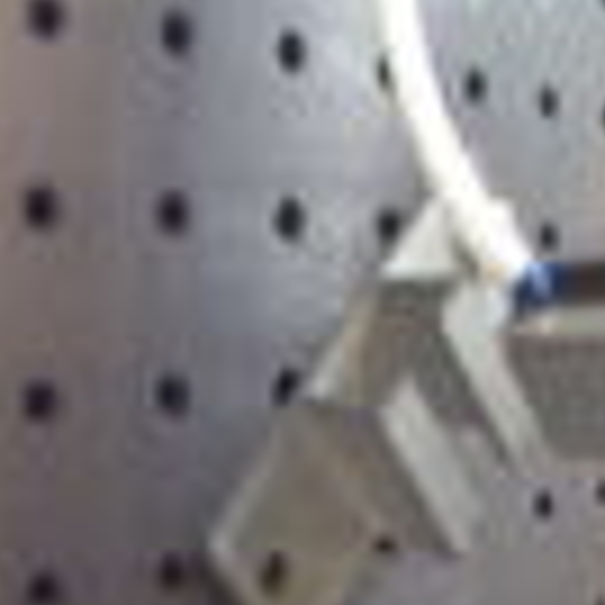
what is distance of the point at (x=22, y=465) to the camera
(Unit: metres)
0.155 m
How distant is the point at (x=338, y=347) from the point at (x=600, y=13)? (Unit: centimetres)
10.7 cm
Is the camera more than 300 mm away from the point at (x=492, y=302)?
no
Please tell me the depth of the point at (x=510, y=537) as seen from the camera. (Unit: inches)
8.6 in
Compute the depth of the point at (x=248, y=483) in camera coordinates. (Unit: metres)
0.176 m
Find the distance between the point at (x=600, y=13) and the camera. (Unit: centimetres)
23.6 cm
